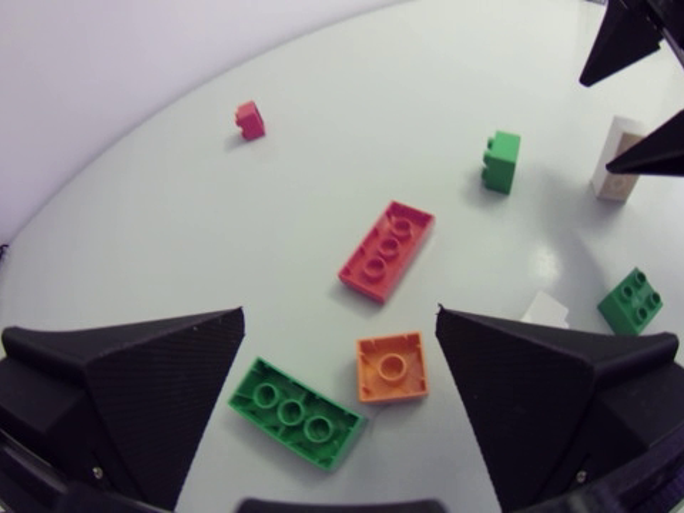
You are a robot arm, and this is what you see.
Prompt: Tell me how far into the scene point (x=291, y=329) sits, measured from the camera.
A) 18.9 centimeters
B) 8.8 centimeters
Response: A

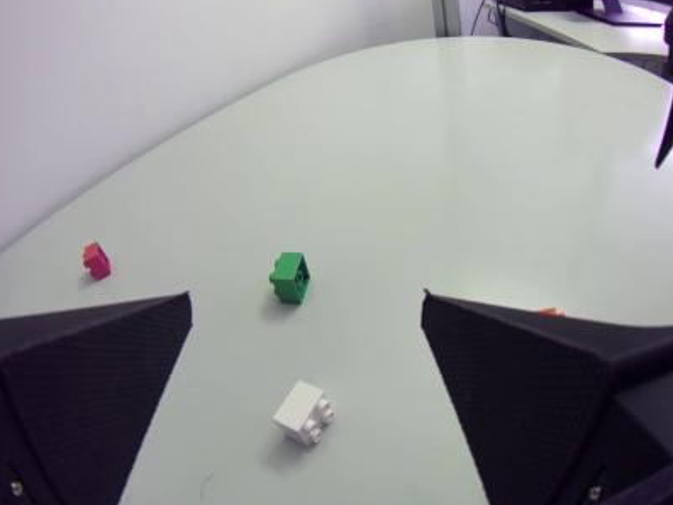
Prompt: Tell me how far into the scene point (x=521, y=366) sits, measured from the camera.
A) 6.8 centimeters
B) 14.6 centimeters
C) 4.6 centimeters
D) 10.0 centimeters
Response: A

